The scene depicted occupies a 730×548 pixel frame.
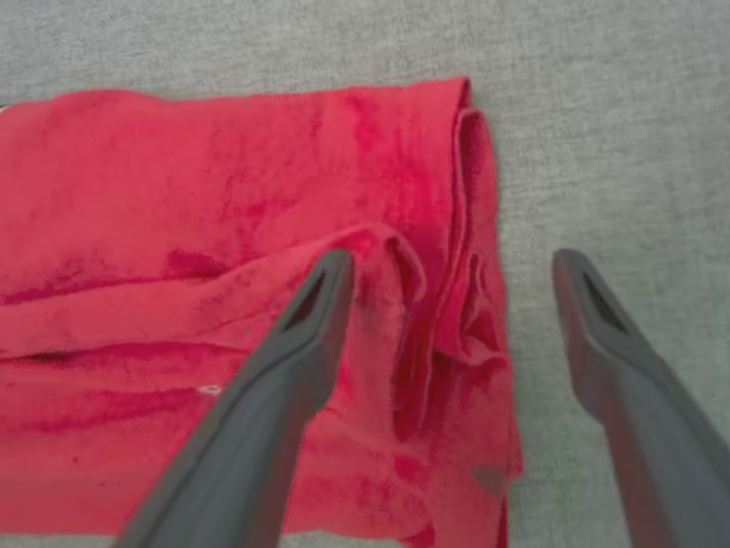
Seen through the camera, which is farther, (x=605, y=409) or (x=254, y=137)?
(x=254, y=137)

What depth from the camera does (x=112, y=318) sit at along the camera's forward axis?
0.146 m

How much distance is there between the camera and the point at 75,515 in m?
0.167

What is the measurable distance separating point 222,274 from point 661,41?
0.134 meters

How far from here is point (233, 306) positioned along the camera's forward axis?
0.136 m

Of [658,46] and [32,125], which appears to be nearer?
[658,46]

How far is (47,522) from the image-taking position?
17.1 centimetres

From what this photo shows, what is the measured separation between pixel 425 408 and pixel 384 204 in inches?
2.12

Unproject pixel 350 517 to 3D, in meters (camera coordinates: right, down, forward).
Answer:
(-0.003, 0.065, 0.142)

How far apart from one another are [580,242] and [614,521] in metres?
0.073

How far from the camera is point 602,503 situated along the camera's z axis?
0.414 ft

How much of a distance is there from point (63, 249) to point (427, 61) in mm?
117

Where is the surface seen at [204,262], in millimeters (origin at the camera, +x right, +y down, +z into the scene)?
(-43, -4, 145)

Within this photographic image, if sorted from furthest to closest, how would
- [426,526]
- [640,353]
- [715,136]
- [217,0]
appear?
[217,0]
[426,526]
[715,136]
[640,353]

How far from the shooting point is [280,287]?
0.131 metres

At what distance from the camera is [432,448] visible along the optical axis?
0.131 metres

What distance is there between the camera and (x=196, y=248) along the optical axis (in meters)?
0.146

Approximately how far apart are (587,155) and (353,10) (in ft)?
0.264

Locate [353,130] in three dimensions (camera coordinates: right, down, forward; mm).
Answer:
(-3, -39, 136)

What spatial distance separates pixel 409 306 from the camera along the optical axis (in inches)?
4.95

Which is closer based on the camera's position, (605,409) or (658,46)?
(605,409)

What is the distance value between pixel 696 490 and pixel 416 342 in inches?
2.99

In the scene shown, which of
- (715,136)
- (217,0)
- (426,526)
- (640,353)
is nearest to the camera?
(640,353)
